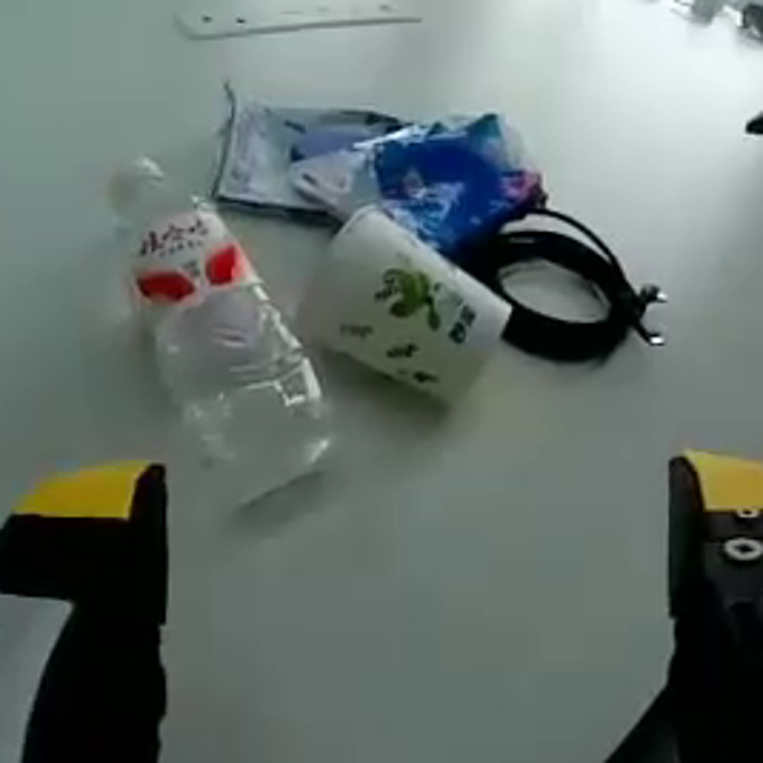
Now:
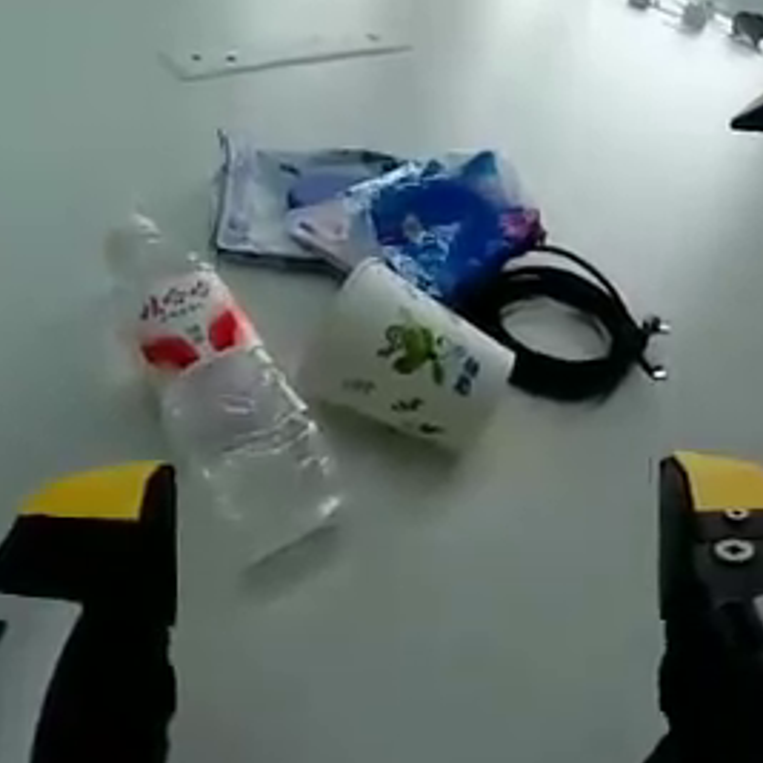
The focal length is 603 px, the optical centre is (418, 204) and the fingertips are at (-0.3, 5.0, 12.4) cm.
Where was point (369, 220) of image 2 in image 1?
[372, 173]
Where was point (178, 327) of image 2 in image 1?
[176, 262]
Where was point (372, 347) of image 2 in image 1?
[370, 290]
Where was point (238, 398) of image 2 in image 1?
[233, 333]
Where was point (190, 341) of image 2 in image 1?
[186, 275]
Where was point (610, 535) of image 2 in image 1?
[603, 496]
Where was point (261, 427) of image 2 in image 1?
[254, 361]
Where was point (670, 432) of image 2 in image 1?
[667, 399]
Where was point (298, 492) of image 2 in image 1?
[290, 432]
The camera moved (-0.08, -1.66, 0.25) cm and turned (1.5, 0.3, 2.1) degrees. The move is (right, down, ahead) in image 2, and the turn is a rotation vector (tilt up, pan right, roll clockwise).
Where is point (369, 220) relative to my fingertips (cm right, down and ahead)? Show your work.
Same point in image 1: (372, 173)
Lens distortion: small
Without the rotation = (372, 173) rotated by (-1.5, -0.3, -2.1) degrees = (368, 191)
Shift in y = 191 - 220 = -29 px
Pixels from centre = 191 - 204 = -13 px
Depth = (focal length × move down - pixels from centre × move ahead) / shift = (603 × (-1.66) - (-13) × 0.25) / (-29) = (-1000.98 - (-3.25)) / (-29) = -997.73 / (-29) = 34.4 cm
Right of the camera = (x - centre x) × depth / focal length = (369 - 418) × 34.4 / 603 = -2.8 cm
Down from the camera = (y - centre y) × depth / focal length = (220 - 204) × 34.4 / 603 = 0.9 cm
Offset = (right, down, depth) - fingertips = (-2.8, 0.9, 34.4) - (-0.3, 5.0, 12.4) = (-2.5, -4.1, 22.0) cm
Is that point where the fingertips would close? no
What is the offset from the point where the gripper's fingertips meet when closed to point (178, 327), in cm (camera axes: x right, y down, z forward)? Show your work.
Same point in image 1: (176, 262)
Lens distortion: too large to triangulate
Estimated depth ≈ 22.6 cm
Right of the camera ≈ -9.7 cm
Down from the camera ≈ 5.0 cm
Offset = (right, down, depth) - fingertips = (-9.7, 5.0, 22.6) - (-0.3, 5.0, 12.4) = (-9.4, 0.0, 10.2) cm
Is that point where the fingertips would close? no
